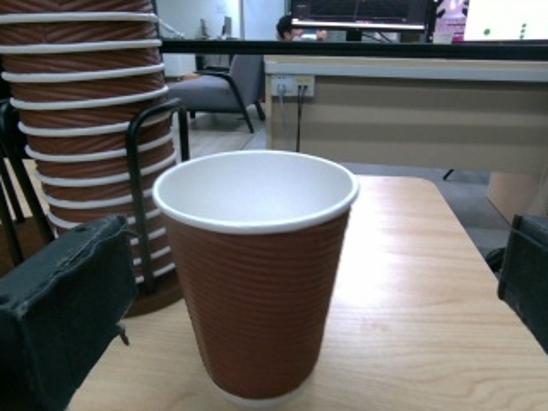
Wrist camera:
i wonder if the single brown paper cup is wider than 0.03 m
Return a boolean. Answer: true
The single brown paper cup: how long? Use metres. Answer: 0.119 m
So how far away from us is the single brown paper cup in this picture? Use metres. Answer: 0.137 m
